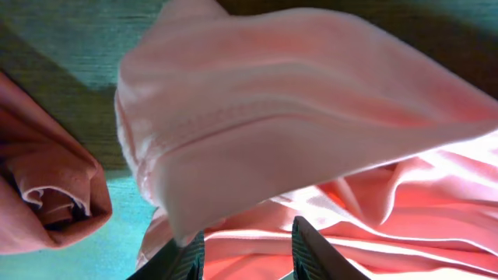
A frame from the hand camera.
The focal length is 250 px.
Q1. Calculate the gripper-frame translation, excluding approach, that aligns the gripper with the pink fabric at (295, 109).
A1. Approximately 14mm to the right and 49mm up.

